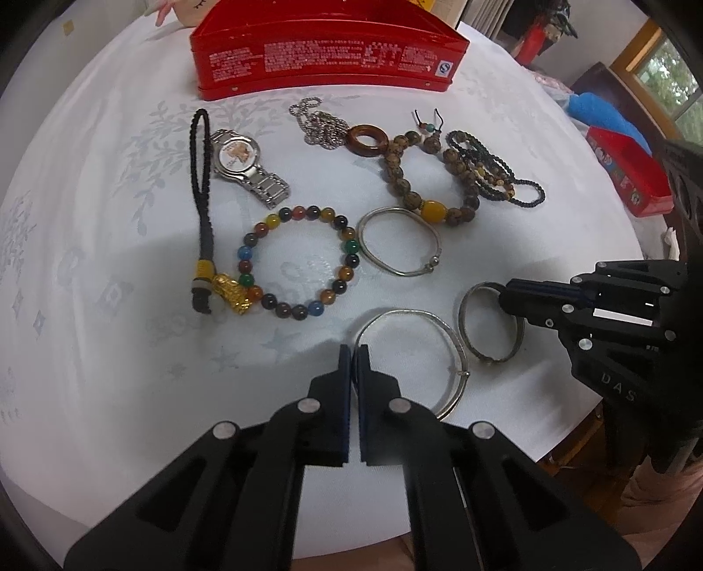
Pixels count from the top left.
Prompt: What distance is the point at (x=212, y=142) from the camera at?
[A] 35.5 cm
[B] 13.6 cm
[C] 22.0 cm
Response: B

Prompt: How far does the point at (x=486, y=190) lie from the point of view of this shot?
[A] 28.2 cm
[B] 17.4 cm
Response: B

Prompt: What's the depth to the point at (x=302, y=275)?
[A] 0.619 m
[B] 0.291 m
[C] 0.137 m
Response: C

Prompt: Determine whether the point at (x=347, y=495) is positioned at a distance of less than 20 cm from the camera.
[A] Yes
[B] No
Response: A

